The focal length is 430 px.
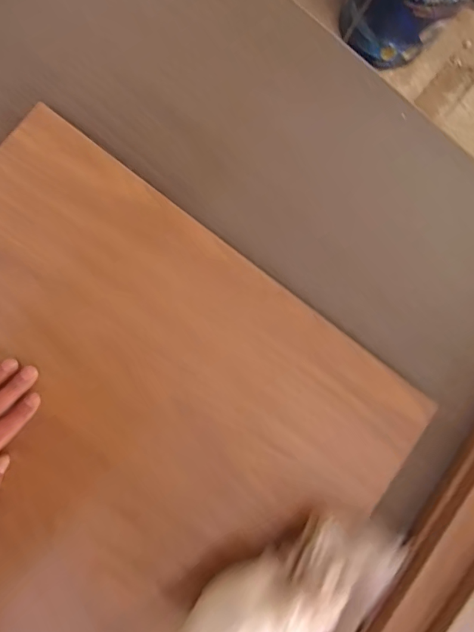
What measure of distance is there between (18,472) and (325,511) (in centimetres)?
33.7

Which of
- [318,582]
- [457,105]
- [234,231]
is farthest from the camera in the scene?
[457,105]

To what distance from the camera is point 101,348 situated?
0.51 metres

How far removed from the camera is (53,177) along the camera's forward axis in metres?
0.48

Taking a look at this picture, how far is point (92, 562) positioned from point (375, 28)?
47.06 inches

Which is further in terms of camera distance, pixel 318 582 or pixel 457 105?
pixel 457 105

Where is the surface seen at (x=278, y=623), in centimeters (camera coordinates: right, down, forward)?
(3.9, 28.9, 47.0)

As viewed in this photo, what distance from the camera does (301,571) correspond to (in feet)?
1.58

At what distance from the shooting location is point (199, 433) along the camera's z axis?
52.5cm

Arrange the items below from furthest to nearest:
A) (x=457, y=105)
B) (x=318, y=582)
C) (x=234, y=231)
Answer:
(x=457, y=105) > (x=234, y=231) > (x=318, y=582)

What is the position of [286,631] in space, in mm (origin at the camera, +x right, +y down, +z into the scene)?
(47, 301, 479)

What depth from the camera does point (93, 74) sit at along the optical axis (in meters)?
0.56

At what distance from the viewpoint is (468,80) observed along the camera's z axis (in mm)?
1166

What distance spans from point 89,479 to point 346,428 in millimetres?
295

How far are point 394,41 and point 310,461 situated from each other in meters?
1.03

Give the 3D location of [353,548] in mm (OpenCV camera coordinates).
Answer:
(124, 243, 514)

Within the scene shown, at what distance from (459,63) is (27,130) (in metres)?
1.23

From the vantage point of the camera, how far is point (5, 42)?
0.51 m

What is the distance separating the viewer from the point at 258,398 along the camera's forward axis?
52.3 cm

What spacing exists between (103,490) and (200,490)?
11.0 cm

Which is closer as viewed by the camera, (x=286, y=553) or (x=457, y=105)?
(x=286, y=553)

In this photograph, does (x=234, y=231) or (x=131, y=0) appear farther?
(x=234, y=231)

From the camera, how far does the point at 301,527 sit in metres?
0.50
